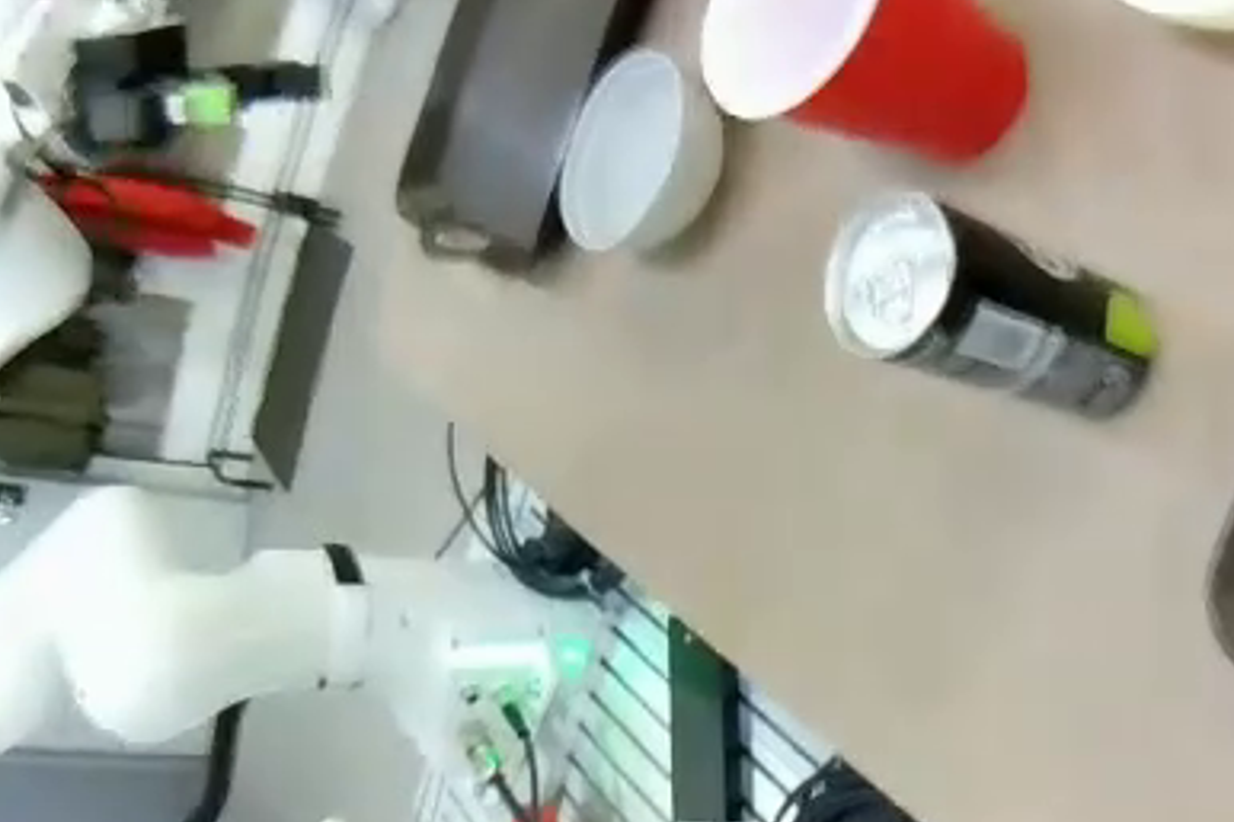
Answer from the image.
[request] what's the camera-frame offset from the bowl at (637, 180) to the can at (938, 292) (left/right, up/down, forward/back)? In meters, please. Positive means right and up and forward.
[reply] [0.117, -0.135, -0.284]
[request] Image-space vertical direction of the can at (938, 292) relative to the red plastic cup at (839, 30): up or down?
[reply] down
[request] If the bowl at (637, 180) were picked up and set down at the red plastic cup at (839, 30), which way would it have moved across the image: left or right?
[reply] right
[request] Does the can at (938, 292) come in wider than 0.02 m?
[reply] Yep.
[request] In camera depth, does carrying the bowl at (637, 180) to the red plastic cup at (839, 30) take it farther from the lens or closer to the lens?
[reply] closer
